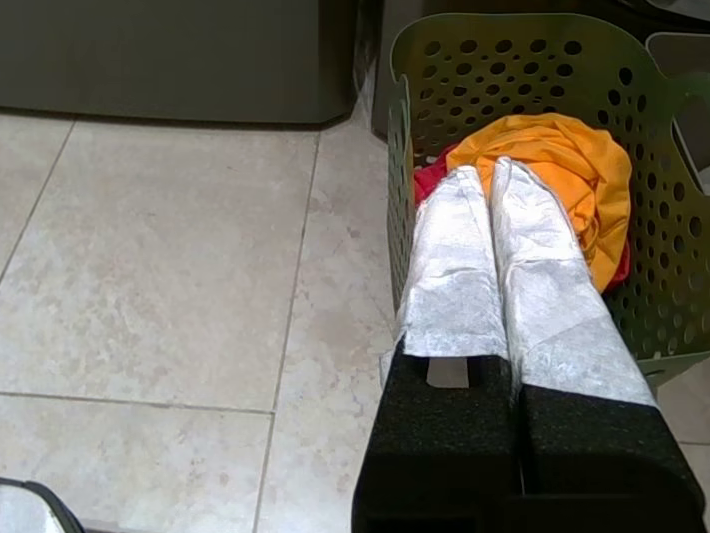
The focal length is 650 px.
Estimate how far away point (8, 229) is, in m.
0.783
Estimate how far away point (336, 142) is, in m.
0.944
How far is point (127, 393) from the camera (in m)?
0.690
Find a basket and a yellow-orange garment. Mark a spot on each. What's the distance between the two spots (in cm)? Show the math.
Basket: at (482, 66), depth: about 71.5 cm
Yellow-orange garment: at (575, 156), depth: about 66.2 cm
Gap in the image plane: about 13.8 cm
Depth gap = 71.5 - 66.2 = 5.3 cm
Distance = sqrt(gap in the image plane^2 + depth gap^2) = sqrt(13.8^2 + 5.3^2) = 14.8 cm
